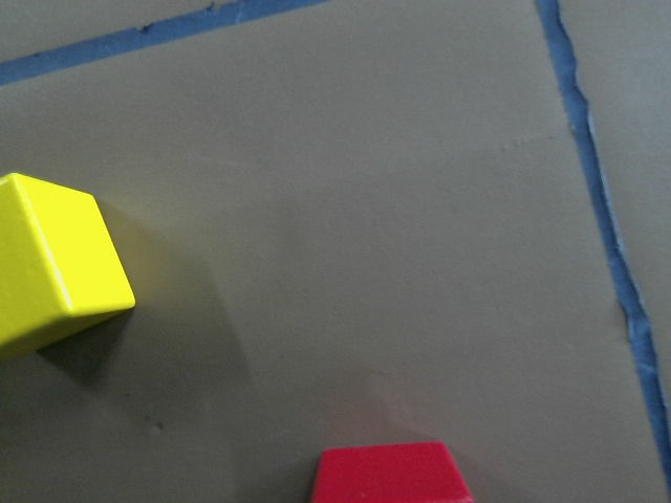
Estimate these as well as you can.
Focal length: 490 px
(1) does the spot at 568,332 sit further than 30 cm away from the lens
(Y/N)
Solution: N
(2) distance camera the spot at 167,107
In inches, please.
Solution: Approx. 8.0 in
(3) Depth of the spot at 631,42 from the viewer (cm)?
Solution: Approx. 19.8 cm
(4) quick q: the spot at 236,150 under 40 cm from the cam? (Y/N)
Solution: Y
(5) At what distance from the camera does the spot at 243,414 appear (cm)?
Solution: Approx. 19.7 cm
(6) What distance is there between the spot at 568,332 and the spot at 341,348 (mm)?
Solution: Approx. 91 mm
